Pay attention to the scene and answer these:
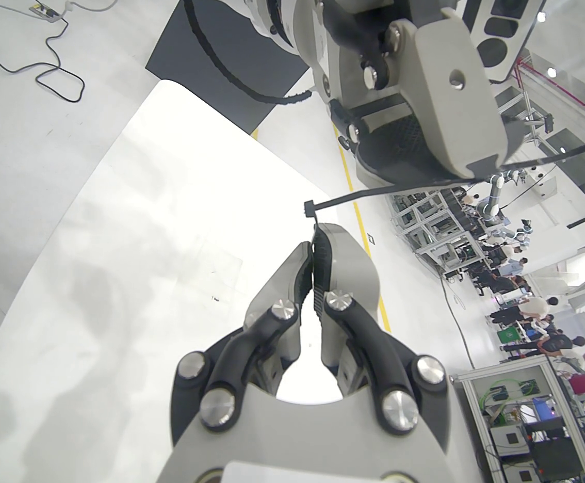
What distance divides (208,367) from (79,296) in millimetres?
292

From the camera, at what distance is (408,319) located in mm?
2537

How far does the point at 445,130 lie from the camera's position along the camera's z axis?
7.3 cm

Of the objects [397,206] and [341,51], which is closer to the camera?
[341,51]

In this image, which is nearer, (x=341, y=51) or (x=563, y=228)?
(x=341, y=51)

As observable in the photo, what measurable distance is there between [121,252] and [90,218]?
5.8cm

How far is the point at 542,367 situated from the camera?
6.012ft

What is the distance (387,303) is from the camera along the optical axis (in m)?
2.369

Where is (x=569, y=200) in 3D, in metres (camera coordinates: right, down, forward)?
(5.067, -0.752, 4.022)

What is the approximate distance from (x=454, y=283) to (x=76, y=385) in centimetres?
542.8

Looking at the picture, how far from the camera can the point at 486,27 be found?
0.125m

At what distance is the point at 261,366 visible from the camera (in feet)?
0.255

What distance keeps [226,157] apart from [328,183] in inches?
95.52

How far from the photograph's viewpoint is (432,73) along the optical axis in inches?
2.80

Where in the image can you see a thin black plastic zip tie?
[350, 199]

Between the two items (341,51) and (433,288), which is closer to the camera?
(341,51)

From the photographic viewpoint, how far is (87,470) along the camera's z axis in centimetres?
21.2

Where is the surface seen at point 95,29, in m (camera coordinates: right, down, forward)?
(-1.196, -1.281, 1.410)
